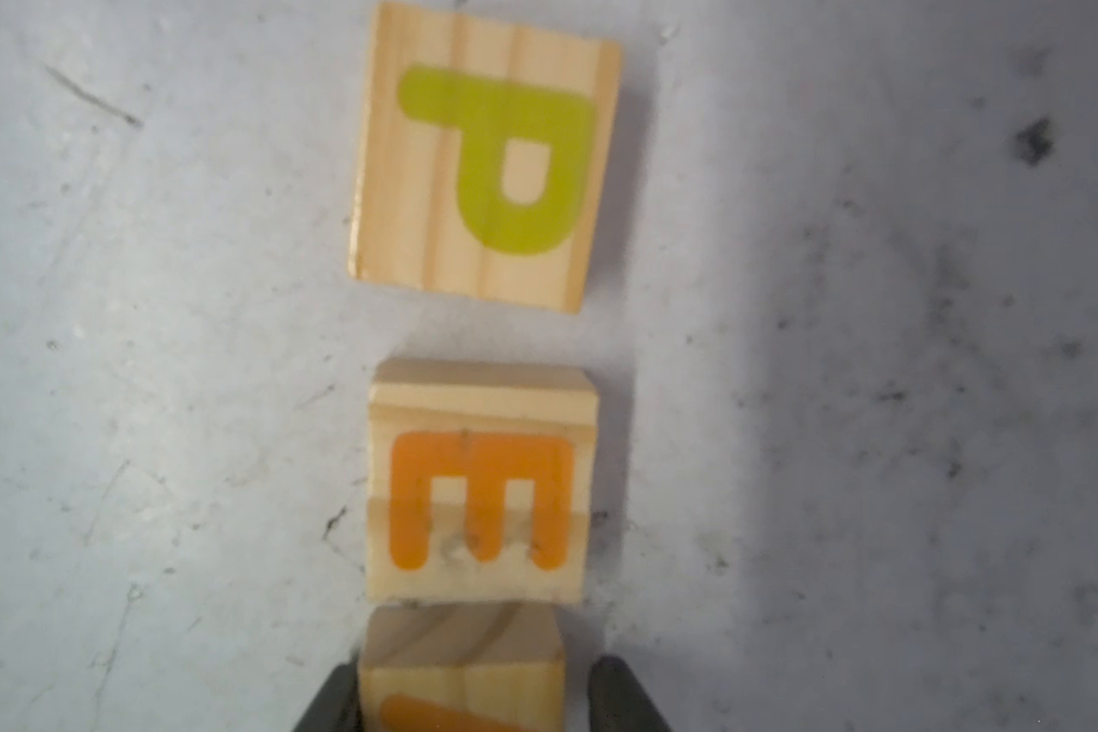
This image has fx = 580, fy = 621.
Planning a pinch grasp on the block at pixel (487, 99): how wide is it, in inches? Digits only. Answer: 1.1
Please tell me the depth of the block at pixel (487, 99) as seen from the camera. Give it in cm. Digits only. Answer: 6.7
